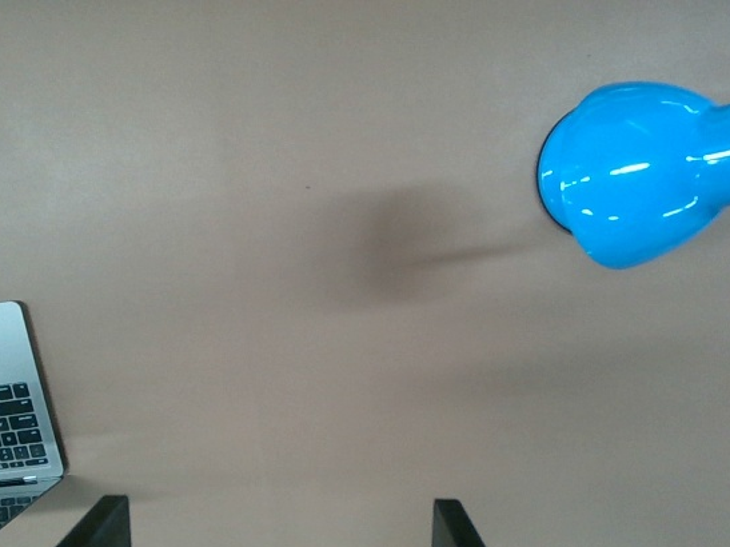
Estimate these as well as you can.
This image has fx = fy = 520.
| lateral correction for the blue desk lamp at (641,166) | right |
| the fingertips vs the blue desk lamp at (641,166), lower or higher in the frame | lower |
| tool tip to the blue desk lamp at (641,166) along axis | 15.0 centimetres |
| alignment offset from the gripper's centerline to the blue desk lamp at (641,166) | 20.0 centimetres right, 13.4 centimetres up |
